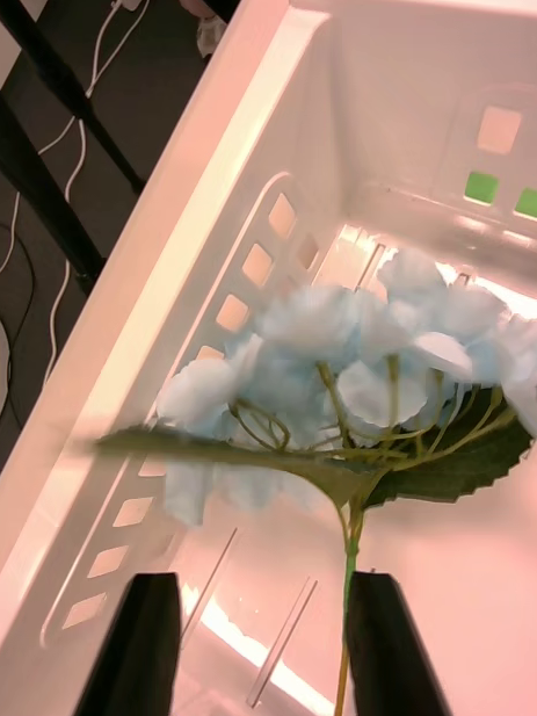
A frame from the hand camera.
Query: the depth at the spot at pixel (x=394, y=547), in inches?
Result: 9.0 in
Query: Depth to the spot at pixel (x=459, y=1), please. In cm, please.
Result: 14.9 cm
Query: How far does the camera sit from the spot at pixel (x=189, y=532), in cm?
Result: 26.1 cm
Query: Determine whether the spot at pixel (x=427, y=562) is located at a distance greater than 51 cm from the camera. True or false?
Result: false
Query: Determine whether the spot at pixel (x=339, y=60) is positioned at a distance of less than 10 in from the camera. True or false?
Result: true
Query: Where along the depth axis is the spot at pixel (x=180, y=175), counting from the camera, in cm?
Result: 18.4 cm
